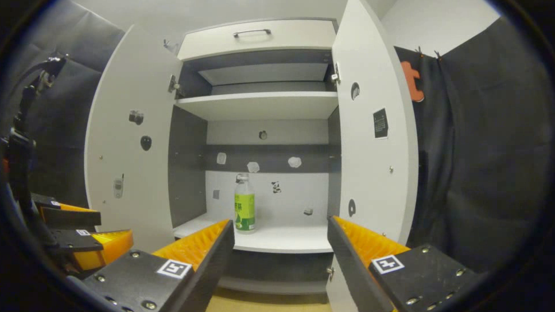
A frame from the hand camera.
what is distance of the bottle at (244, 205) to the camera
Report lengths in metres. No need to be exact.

From the viewpoint of this photo, the bottle at (244, 205) is 0.54 m away.

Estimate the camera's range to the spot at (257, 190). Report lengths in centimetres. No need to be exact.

The camera sees the spot at (257, 190) at a depth of 74 cm.

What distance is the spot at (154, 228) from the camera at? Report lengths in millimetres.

Relative to the camera, the spot at (154, 228) sits at a depth of 359 mm.

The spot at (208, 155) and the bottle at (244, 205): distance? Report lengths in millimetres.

The estimated distance from the bottle at (244, 205) to the spot at (208, 155) is 336 mm.

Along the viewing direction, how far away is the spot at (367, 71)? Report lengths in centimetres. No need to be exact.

From the viewpoint of this photo, the spot at (367, 71) is 24 cm away.

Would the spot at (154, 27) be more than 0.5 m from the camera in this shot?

yes

